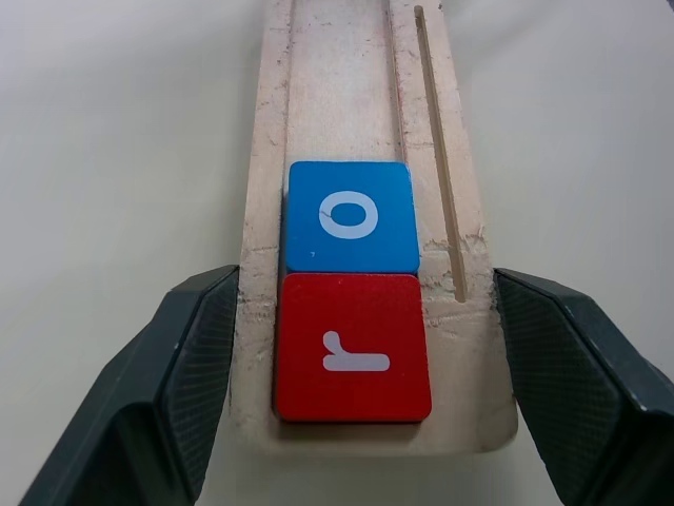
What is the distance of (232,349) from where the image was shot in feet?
0.30

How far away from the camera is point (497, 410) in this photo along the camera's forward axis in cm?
8.7

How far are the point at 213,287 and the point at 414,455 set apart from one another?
0.06 metres

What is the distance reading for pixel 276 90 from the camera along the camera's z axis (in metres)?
0.13

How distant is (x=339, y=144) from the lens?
0.12 meters

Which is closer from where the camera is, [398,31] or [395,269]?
[395,269]

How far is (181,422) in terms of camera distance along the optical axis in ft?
0.21

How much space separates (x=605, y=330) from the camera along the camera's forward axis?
68 mm

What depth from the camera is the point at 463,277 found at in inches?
3.96

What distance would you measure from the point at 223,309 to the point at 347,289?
27 millimetres

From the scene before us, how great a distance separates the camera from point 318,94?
0.424 feet

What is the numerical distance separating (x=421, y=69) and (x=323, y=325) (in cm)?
9.2

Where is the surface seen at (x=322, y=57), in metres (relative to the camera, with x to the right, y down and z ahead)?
(-0.005, -0.066, 0.136)

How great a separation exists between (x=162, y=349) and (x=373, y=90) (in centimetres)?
10.2

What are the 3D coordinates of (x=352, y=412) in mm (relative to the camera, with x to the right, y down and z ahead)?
(3, 31, 81)

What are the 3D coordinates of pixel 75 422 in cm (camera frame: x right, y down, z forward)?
(-3.7, 2.4, 5.8)

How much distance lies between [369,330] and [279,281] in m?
0.03

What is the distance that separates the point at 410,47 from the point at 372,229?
75 millimetres

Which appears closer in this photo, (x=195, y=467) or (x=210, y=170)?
(x=195, y=467)

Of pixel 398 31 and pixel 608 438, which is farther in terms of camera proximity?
pixel 398 31

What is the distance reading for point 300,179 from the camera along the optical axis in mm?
103

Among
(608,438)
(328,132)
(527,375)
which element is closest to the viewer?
(608,438)

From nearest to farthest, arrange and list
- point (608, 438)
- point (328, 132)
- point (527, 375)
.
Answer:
1. point (608, 438)
2. point (527, 375)
3. point (328, 132)
